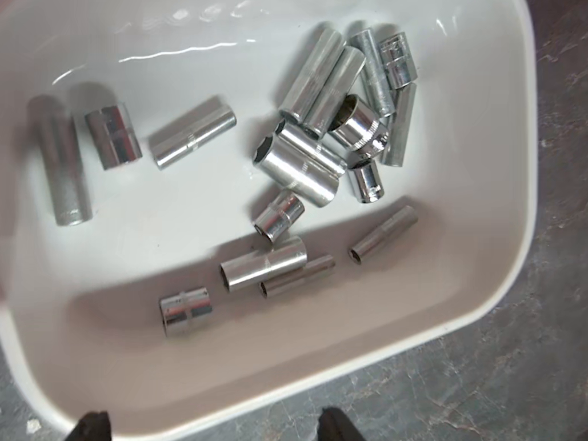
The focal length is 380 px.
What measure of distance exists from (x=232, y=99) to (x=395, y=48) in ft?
0.320

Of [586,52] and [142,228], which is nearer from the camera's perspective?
[142,228]

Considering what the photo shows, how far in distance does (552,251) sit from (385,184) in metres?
0.170

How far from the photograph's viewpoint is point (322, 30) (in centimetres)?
21.6

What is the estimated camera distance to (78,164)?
16.1 centimetres

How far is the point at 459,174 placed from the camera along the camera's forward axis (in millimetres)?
247

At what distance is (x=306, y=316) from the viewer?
0.701ft

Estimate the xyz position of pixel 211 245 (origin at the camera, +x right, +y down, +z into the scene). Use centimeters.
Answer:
(-4.6, 1.3, 20.8)

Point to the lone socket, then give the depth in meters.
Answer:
(184, 309), 0.189 meters

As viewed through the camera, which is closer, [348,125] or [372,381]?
[348,125]

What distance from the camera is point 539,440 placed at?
375 mm

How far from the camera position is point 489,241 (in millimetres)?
233

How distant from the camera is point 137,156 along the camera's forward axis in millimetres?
170

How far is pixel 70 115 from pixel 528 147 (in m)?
0.219

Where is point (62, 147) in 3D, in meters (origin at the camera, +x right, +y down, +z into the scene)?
(-0.104, -0.031, 0.156)

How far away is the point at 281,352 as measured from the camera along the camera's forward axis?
0.187m

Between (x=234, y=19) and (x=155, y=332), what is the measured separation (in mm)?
152

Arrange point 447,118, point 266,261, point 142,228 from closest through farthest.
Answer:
1. point 142,228
2. point 266,261
3. point 447,118
